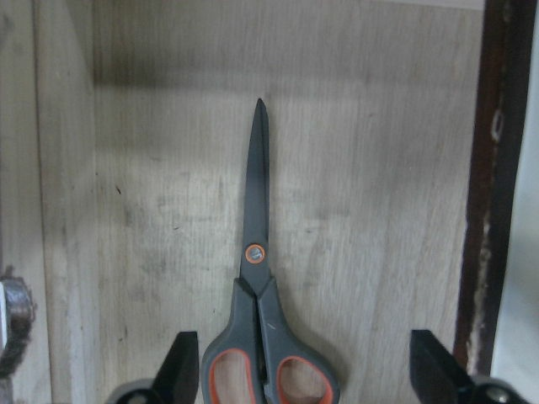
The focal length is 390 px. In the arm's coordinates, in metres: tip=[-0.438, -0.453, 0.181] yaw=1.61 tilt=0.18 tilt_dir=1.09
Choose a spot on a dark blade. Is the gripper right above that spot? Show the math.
Dark blade: at (255, 273)
Spot straight below the gripper: (278, 287)
Error right in the picture ≈ -0.013 m
Error up in the picture ≈ 0.008 m
Picture right, in the arm's axes = (cos(yaw), sin(yaw)) = (cos(1.61), sin(1.61)) = (-0.039, 0.999)
Picture up, in the arm's axes = (-sin(yaw), cos(yaw)) = (-0.999, -0.039)
Move = error right * picture right + error up * picture up = -0.013 * (-0.039, 0.999) + 0.008 * (-0.999, -0.039) = (-0.007, -0.013) m
Target = tip + move = (-0.438, -0.453) + (-0.007, -0.013) = (-0.445, -0.466) m
Distance to move = sqrt((-0.007)^2 + (-0.013)^2) = 0.015 m
Lined up (within 0.02 m)? 0.015 < 0.02, so yes
